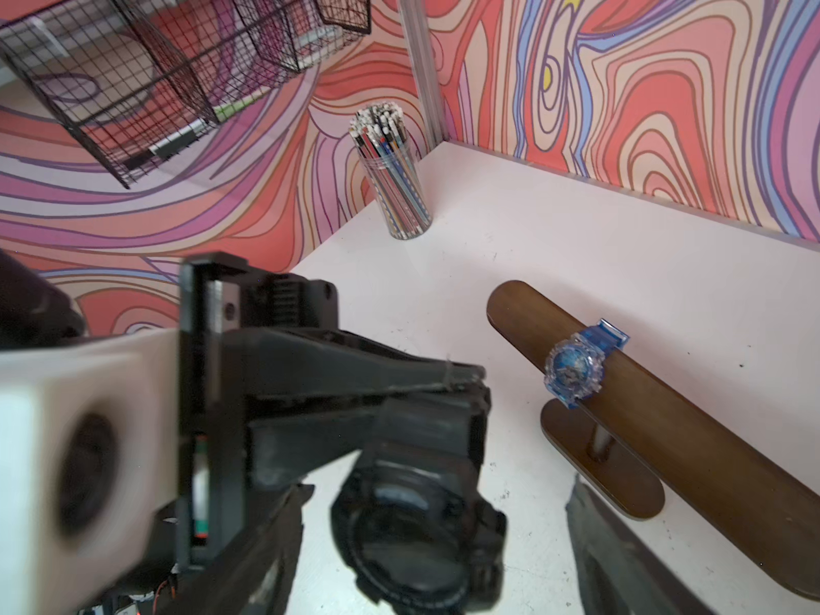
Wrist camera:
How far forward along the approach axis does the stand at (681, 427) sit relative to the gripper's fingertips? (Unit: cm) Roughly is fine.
10 cm.
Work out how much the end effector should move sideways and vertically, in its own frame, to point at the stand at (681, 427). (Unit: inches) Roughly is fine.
Right 6 in / down 3 in.
